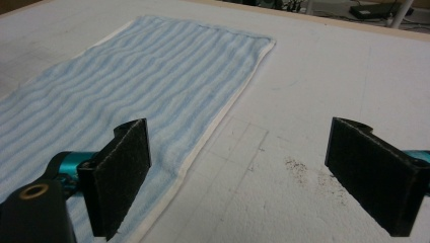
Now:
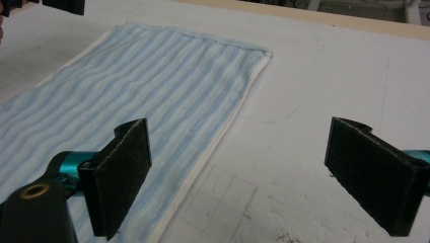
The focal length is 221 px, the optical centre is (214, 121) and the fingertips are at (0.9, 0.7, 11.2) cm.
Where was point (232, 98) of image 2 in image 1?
[244, 71]
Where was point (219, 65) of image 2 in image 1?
[232, 48]
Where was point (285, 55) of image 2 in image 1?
[286, 43]
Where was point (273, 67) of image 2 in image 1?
[277, 51]
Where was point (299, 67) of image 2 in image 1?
[299, 51]
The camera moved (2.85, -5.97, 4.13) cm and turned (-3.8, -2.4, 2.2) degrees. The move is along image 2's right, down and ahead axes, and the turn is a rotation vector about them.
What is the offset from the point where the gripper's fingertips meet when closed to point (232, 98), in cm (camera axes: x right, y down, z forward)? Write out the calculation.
In image 1: (244, 71)
Lens distortion: small
With the camera's turn undone = (244, 71) rotated by (3.8, 2.4, -2.2) degrees = (252, 54)
Shift in y = 54 - 98 = -44 px
Pixels from centre = 54 - 121 = -67 px
Depth = (focal length * move down - pixels from centre * move ahead) / shift = (221 * (-5.97) - (-67) * 4.13) / (-44) = (-1319.37 - (-276.71)) / (-44) = -1042.66 / (-44) = 23.7 cm
Right of the camera = (x - centre x) * depth / focal length = (232 - 214) * 23.7 / 221 = 1.9 cm
Down from the camera = (y - centre y) * depth / focal length = (98 - 121) * 23.7 / 221 = -2.5 cm
From the fingertips = (right, down, depth) - fingertips = (1.9, -2.5, 23.7) - (0.9, 0.7, 11.2) = (1.0, -3.2, 12.5) cm
Between the fingers? no
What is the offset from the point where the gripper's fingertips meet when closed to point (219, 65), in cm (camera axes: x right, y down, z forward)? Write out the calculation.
In image 1: (232, 48)
Lens distortion: small
With the camera's turn undone = (232, 48) rotated by (3.8, 2.4, -2.2) degrees = (239, 30)
Shift in y = 30 - 65 = -35 px
Pixels from centre = 30 - 121 = -91 px
Depth = (focal length * move down - pixels from centre * move ahead) / shift = (221 * (-5.97) - (-91) * 4.13) / (-35) = (-1319.37 - (-375.83)) / (-35) = -943.54 / (-35) = 27.0 cm
Right of the camera = (x - centre x) * depth / focal length = (219 - 214) * 27.0 / 221 = 0.6 cm
Down from the camera = (y - centre y) * depth / focal length = (65 - 121) * 27.0 / 221 = -6.8 cm
From the fingertips = (right, down, depth) - fingertips = (0.6, -6.8, 27.0) - (0.9, 0.7, 11.2) = (-0.3, -7.5, 15.8) cm
Between the fingers? no
